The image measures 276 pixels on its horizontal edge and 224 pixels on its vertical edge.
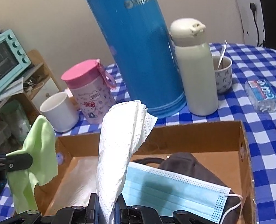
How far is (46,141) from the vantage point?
9.62 inches

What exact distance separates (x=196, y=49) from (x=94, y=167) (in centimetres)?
28.2

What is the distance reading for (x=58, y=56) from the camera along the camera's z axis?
120.7 cm

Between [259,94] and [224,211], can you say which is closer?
[224,211]

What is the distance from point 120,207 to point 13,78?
3.999 feet

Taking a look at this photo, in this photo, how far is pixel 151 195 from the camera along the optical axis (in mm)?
253

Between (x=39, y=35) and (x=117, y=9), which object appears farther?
(x=39, y=35)

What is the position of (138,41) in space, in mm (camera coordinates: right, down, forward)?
(4, -127, 351)

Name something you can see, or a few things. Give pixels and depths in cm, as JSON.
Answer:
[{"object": "tissue pack", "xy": [263, 95], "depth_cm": 35.3}, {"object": "white bottle", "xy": [196, 70], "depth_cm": 35.0}, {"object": "folded white paper towel", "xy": [120, 152], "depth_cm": 12.4}, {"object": "pink-lidded cup", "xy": [92, 89], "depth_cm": 44.4}, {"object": "box", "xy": [246, 168], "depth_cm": 23.0}, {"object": "white mug", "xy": [59, 111], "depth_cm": 47.4}]

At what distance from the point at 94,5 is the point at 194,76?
21.9cm

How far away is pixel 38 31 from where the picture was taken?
1.09 metres

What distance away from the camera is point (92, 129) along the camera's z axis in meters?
0.48

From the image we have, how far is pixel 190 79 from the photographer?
369 millimetres

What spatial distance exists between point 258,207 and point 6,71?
50.54 inches

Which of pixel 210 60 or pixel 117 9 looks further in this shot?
pixel 210 60

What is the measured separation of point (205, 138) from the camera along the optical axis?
302mm

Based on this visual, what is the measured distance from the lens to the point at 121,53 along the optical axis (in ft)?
1.25

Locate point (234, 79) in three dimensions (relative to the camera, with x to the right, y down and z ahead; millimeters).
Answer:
(244, -91, 473)
